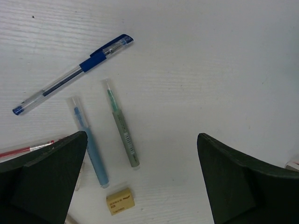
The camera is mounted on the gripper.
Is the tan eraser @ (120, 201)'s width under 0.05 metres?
yes

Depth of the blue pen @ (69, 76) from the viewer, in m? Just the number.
0.198

